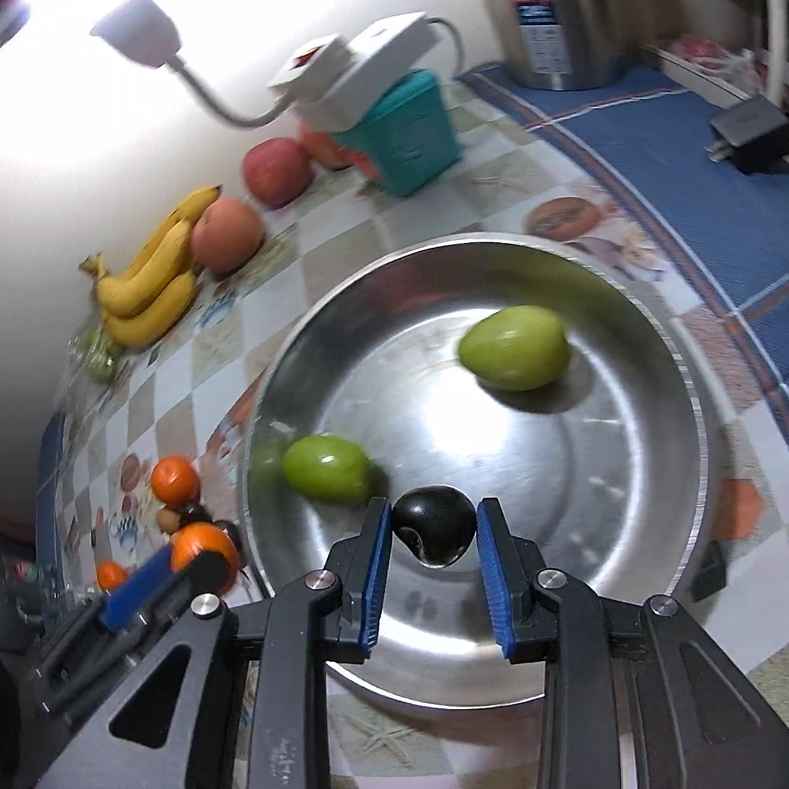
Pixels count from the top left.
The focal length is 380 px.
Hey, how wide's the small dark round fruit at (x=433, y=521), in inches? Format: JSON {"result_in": 1.1}
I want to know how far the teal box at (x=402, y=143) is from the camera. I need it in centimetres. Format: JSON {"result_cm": 21.8}
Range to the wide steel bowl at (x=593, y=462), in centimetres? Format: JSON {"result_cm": 16.4}
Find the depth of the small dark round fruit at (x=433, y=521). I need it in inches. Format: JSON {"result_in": 4.6}
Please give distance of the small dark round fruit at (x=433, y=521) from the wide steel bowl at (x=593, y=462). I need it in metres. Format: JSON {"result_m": 0.090}
